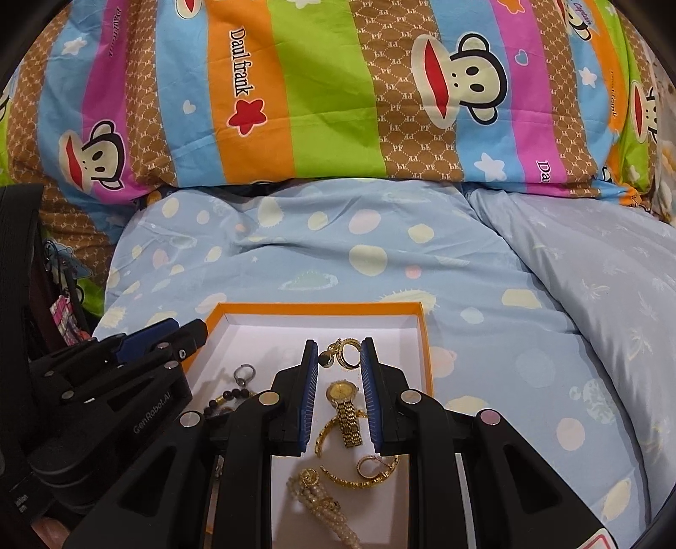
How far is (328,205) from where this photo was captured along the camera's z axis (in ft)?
1.29

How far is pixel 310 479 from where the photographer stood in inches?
5.04

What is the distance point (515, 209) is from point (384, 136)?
9.81 inches

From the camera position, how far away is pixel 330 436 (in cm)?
16.0

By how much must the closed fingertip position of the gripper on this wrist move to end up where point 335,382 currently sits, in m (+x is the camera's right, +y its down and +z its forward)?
(-0.004, 0.037, 0.057)

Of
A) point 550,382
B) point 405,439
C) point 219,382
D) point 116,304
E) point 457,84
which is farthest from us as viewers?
point 116,304

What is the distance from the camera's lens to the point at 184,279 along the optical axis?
0.36 metres

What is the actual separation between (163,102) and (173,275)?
354mm

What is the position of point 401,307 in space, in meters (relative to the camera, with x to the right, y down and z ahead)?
(0.055, 0.020, 0.227)

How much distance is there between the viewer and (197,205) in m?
0.45

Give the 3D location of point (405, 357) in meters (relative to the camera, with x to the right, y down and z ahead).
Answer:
(0.055, 0.061, 0.210)

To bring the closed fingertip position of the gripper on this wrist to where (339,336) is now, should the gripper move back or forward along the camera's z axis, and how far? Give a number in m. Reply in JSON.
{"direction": "forward", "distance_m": 0.110}

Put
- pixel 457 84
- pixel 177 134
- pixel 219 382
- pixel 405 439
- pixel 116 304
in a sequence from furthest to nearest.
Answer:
pixel 177 134, pixel 116 304, pixel 457 84, pixel 219 382, pixel 405 439

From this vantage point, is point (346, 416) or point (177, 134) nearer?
point (346, 416)

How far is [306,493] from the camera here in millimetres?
121

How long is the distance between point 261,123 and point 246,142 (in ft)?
0.14

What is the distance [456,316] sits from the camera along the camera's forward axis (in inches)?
9.33

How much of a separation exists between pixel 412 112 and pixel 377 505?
48.7 cm

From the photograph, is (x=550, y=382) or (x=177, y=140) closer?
(x=550, y=382)

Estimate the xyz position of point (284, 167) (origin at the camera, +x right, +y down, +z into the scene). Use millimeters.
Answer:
(-92, -194, 400)

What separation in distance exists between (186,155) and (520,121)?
661 millimetres

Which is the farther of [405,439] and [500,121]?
[500,121]

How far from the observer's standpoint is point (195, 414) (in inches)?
2.54

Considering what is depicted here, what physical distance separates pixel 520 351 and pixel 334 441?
174 mm

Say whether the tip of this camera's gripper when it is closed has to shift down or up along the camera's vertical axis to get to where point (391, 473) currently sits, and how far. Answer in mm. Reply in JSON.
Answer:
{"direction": "down", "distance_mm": 81}

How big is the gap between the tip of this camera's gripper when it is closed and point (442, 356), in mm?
116

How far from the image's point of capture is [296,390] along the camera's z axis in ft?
0.28
